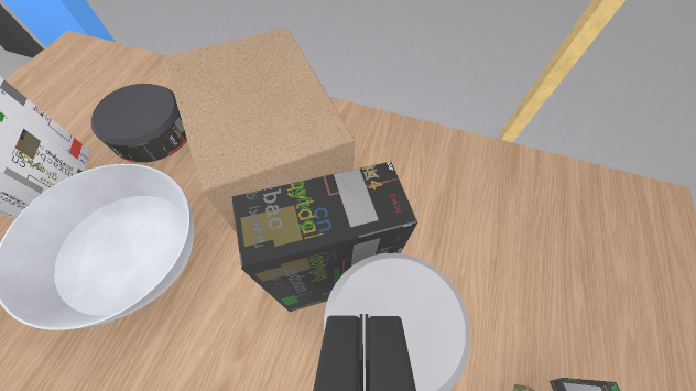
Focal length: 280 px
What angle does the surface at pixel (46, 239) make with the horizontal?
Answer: 65 degrees
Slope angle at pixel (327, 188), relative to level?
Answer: 0 degrees
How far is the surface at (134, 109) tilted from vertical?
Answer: 90 degrees
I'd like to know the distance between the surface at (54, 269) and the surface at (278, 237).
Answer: 25.5 cm
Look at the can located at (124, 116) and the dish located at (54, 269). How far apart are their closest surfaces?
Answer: 2.7 cm
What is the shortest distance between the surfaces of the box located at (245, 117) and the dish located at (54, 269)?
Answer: 2.3 cm
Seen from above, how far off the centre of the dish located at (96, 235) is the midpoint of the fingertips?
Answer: 22.0 cm
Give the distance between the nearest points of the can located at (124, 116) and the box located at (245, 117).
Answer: 0.7 cm
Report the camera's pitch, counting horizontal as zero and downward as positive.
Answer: 59 degrees
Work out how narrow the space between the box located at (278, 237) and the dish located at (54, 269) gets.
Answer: 7.2 cm
